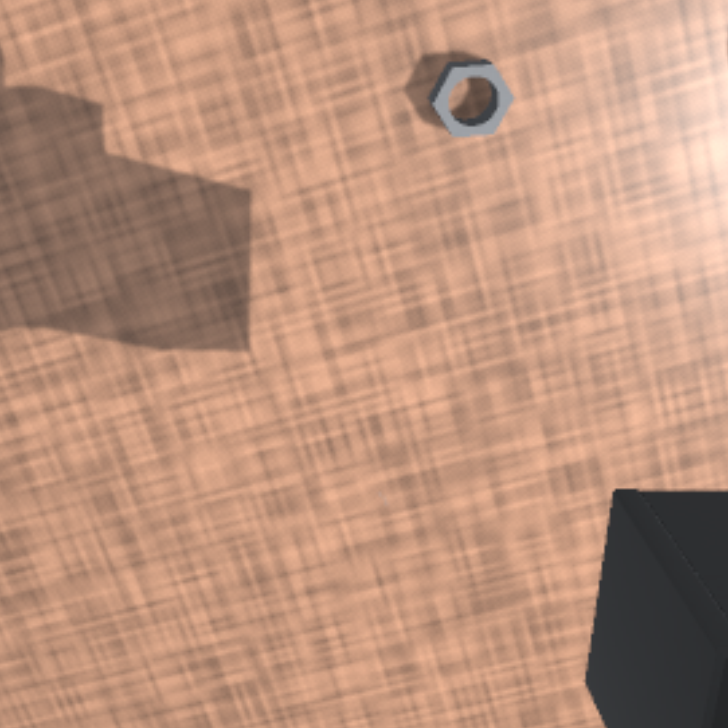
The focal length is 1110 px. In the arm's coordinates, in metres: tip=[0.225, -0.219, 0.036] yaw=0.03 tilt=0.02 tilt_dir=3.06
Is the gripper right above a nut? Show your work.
Nut: pixel (492, 108)
Where the gripper would land: (228, 337)
Gap right in the picture: about 0.036 m
Gap up in the picture: about 0.036 m
Picture right, in the arm's axes = (cos(yaw), sin(yaw)) = (cos(0.03), sin(0.03)) = (1.000, 0.030)
Picture up, in the arm's axes = (-sin(yaw), cos(yaw)) = (-0.030, 1.000)
Move = gap right * picture right + gap up * picture up = 0.036 * (1.000, 0.030) + 0.036 * (-0.030, 1.000) = (0.035, 0.037) m
New position = tip + move = (0.225, -0.219) + (0.035, 0.037) = (0.260, -0.182) m
Length of the move = sqrt(0.035^2 + 0.037^2) = 0.051 m
Lined up (within 0.02 m)? 0.051 >= 0.02, so no
